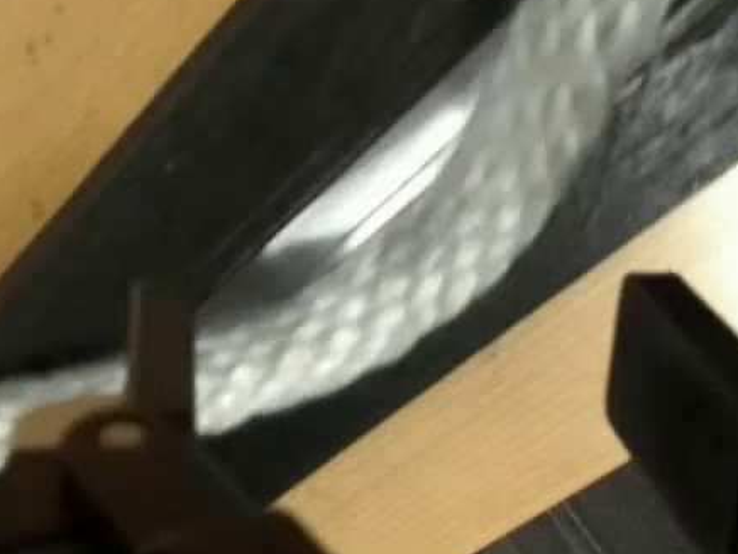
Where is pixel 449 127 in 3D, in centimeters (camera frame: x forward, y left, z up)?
(18.0, -1.1, 2.1)

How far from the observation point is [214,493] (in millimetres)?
109

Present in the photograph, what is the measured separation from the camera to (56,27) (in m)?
0.238

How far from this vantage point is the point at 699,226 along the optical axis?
261 mm

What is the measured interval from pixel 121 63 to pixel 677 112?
0.114 m

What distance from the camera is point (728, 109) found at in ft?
0.577

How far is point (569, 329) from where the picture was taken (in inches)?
11.05

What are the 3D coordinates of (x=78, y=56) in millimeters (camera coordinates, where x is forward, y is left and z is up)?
(242, 57, 43)

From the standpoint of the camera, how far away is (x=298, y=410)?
21.5 centimetres

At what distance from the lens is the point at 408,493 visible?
0.317 meters

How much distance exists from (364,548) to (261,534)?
9.51 inches

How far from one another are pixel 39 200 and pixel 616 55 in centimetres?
15.0

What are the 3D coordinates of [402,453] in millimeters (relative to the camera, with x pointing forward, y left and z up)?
(309, -8, -44)

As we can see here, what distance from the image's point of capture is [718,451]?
13.7 centimetres

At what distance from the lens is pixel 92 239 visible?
0.199 m
